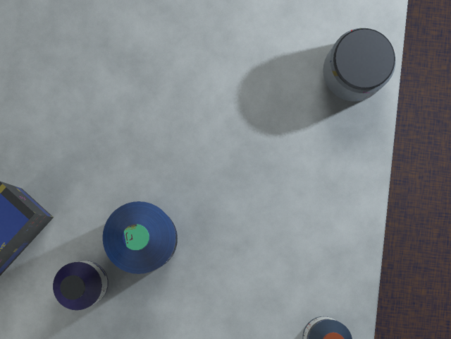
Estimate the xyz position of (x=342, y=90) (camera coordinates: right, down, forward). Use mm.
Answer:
(158, -107, 1730)

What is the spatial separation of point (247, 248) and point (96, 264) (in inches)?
8.36

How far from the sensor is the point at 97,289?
1.638 m

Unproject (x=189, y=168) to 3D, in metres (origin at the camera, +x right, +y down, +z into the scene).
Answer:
(-0.050, -0.001, 1.795)

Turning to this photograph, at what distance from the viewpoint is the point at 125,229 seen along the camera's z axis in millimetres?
1478

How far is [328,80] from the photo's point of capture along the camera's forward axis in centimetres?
177.5

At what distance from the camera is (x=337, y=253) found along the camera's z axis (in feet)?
5.882

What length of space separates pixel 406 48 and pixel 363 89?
1.010 meters

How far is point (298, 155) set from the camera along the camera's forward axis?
1800 millimetres

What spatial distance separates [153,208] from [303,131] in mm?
335

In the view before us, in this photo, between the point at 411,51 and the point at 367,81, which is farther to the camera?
the point at 411,51

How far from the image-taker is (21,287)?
5.840ft

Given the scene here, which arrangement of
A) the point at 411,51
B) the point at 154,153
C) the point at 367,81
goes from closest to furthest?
the point at 367,81, the point at 154,153, the point at 411,51

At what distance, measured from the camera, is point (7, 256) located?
5.507 feet

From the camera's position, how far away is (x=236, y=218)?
5.881ft

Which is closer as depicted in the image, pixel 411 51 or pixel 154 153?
pixel 154 153

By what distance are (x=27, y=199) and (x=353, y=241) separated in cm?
45.6
